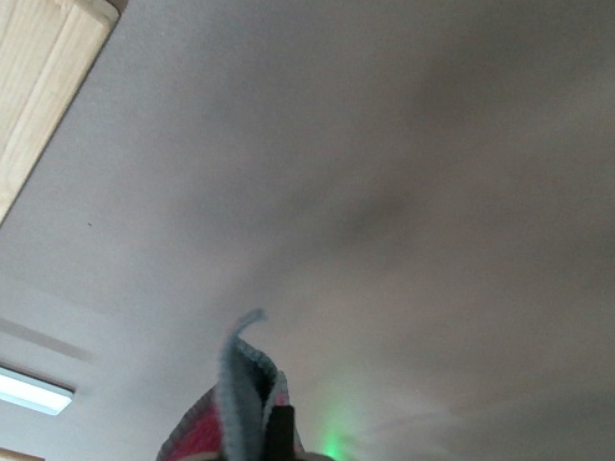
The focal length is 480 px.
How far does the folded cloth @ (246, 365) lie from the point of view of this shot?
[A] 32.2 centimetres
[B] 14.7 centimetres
B
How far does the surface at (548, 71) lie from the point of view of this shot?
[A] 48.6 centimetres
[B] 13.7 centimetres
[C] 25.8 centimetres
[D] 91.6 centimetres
C
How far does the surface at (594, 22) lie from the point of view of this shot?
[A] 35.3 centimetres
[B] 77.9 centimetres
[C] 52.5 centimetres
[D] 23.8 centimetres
D
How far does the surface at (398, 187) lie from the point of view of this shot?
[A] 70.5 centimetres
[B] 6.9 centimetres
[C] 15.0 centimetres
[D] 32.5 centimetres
D
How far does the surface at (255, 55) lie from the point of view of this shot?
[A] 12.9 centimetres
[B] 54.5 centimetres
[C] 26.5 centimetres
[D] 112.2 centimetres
C
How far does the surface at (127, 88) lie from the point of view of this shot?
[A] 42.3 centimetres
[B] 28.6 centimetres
B
